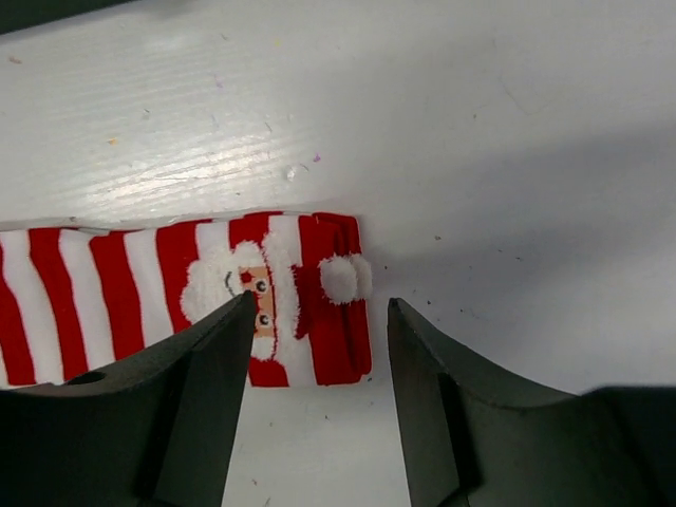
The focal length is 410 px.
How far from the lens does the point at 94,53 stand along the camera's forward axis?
182 millimetres

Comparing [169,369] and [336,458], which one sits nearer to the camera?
[169,369]

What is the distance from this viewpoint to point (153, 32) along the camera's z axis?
0.18 m

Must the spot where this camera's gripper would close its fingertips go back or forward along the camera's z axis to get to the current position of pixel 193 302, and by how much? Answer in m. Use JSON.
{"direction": "forward", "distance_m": 0.025}

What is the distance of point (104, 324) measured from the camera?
0.592 ft

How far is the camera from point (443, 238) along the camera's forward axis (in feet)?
0.61

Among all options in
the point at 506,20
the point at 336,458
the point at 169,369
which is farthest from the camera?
the point at 336,458

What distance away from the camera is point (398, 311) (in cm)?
12.8

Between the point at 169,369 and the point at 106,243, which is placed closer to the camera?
the point at 169,369

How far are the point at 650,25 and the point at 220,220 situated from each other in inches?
7.54

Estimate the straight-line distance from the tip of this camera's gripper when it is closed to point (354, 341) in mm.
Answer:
36

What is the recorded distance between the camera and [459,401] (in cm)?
6.3

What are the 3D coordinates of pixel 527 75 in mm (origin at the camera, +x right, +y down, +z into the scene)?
(80, -76, 171)

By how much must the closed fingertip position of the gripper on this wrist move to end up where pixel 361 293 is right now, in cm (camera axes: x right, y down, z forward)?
(1.7, -0.2, 2.5)

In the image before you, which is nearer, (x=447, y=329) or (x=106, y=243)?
(x=106, y=243)

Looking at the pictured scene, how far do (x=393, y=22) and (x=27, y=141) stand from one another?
175 mm

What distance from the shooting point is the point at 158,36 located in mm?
179

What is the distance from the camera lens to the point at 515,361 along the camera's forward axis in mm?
195

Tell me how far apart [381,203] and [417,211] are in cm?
1.6

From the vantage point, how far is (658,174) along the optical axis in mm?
175

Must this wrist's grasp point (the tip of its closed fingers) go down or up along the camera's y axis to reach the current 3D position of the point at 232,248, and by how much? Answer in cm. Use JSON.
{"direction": "up", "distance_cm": 2.1}

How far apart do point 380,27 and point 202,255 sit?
12.0 centimetres

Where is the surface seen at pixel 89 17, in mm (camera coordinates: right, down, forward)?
(-108, -105, 179)

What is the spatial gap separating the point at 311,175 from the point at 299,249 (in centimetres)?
3.9

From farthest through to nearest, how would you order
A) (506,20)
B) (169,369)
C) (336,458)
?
(336,458) > (506,20) > (169,369)

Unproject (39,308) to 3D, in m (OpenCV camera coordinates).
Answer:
(-0.133, 0.024, 0.184)

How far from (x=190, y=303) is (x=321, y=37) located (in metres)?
0.13
